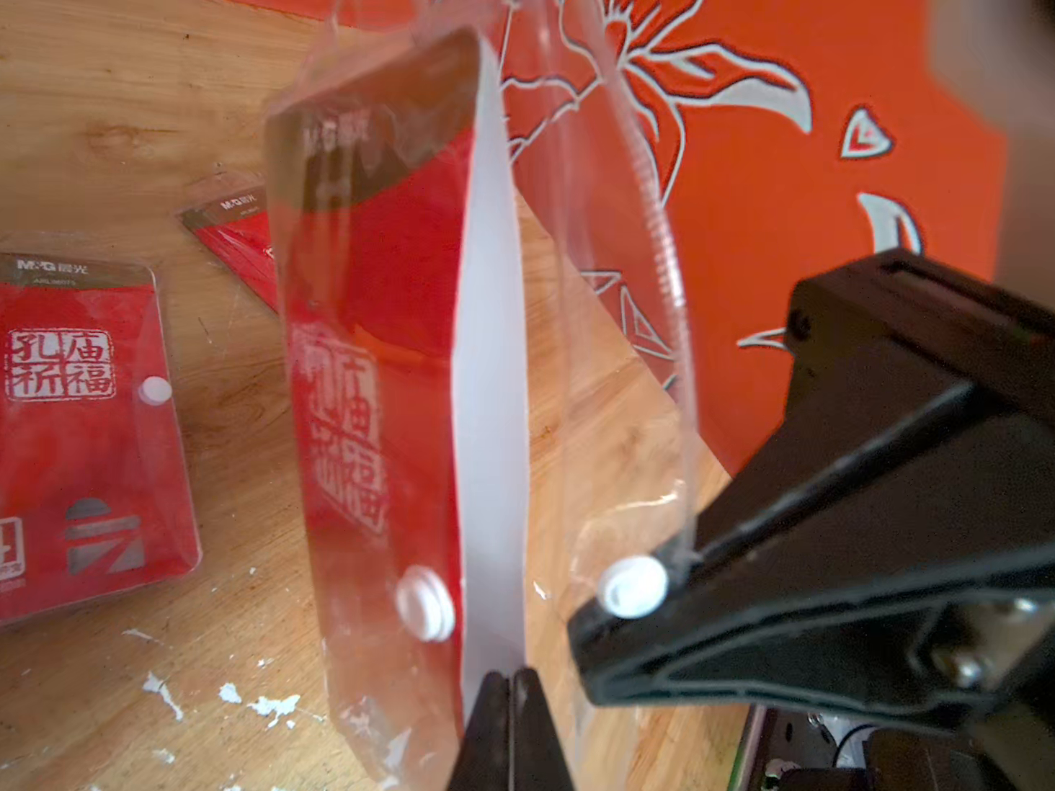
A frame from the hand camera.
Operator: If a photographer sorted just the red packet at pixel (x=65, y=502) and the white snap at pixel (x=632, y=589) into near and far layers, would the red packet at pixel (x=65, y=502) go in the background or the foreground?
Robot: the background
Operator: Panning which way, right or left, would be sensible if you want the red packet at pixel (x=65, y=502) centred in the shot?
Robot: left
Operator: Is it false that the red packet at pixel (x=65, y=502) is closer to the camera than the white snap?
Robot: yes
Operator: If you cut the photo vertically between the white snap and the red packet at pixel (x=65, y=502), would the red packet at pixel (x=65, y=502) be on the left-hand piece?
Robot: yes
